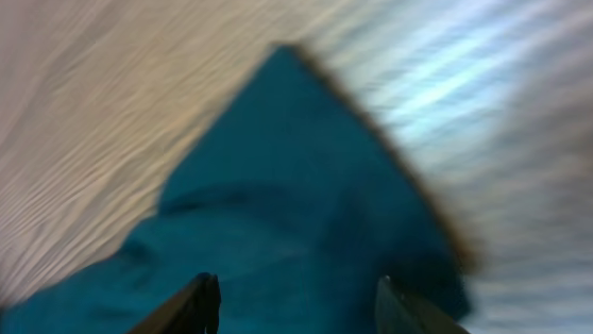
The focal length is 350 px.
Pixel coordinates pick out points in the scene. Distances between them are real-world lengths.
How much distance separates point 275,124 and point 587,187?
0.388 ft

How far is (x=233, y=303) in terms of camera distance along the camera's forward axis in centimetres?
19.4

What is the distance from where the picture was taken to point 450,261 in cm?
13.3

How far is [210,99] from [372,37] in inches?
3.61

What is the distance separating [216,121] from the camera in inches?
7.18

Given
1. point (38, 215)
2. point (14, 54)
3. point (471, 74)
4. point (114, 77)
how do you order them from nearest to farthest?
point (471, 74) < point (114, 77) < point (14, 54) < point (38, 215)

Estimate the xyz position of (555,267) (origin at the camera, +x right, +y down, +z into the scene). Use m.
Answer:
(0.088, 0.034, 0.116)

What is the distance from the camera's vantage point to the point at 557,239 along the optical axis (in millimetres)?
115

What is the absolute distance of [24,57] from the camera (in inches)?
11.23

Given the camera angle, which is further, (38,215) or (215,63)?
(38,215)

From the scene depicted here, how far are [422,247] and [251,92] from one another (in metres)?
0.103

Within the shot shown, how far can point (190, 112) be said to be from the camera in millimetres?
194

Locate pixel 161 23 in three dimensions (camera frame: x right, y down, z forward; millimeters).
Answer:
(-77, -81, 194)

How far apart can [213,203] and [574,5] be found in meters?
0.171

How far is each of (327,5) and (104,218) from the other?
22.8cm

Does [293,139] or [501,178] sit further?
[293,139]

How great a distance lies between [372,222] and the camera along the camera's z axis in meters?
0.147

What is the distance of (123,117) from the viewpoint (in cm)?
22.8

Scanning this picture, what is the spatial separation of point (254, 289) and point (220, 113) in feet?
0.314

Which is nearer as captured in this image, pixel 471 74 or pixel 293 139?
pixel 471 74

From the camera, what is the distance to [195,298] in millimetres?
78

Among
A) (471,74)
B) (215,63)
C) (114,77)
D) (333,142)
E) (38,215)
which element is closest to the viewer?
(471,74)

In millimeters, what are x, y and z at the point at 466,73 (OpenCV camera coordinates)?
(59, -33, 120)
